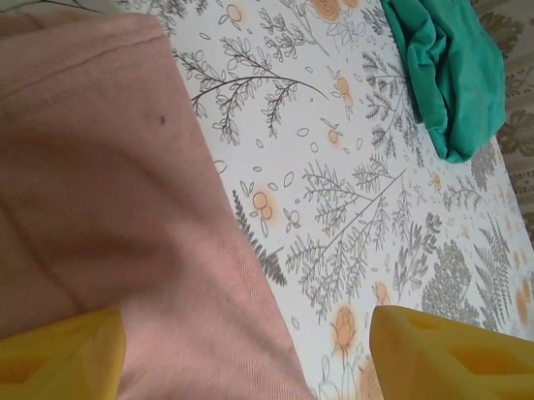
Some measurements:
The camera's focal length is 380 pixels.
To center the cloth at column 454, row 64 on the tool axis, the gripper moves 18.2 centimetres right and 2.6 centimetres up.
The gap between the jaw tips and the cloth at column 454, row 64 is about 32.7 centimetres.
